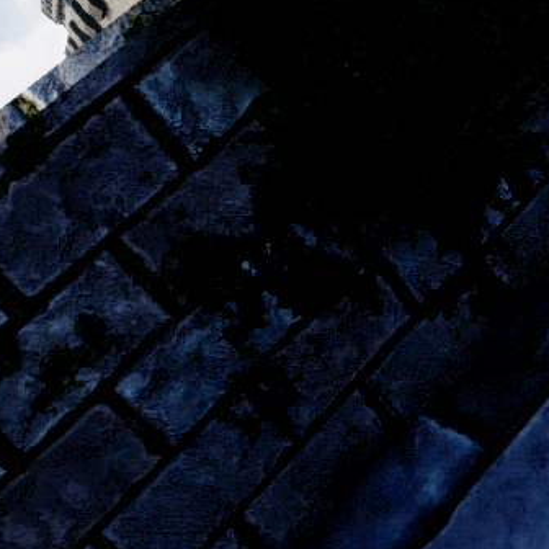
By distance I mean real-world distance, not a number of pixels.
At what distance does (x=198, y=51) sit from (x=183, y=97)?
0.09 metres

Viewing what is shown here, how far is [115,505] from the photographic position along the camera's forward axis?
3.15 feet

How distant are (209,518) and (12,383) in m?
0.46

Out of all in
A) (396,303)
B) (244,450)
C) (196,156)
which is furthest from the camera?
(396,303)

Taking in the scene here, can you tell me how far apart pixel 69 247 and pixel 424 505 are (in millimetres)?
796

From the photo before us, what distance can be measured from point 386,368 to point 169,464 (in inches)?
19.2

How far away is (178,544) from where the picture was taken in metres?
1.02

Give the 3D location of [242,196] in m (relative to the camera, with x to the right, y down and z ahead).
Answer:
(-0.07, -0.15, 0.98)

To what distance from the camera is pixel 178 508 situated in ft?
3.32

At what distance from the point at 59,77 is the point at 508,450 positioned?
1.04 metres

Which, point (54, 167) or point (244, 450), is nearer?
point (54, 167)

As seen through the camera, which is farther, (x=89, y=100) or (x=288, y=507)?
(x=288, y=507)

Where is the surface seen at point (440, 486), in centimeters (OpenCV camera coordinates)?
(29, 38, 106)

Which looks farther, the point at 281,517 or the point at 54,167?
the point at 281,517

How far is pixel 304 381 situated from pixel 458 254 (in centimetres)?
44

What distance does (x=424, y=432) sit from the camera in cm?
117

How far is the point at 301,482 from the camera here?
43.8 inches

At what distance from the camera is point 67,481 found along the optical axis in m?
0.92

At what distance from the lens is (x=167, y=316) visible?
0.95 metres

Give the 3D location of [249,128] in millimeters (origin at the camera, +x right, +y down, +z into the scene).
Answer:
(-53, -279, 969)

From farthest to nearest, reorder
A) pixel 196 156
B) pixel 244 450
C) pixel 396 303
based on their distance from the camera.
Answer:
pixel 396 303
pixel 244 450
pixel 196 156

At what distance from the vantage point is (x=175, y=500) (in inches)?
39.6

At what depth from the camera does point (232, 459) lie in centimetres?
104
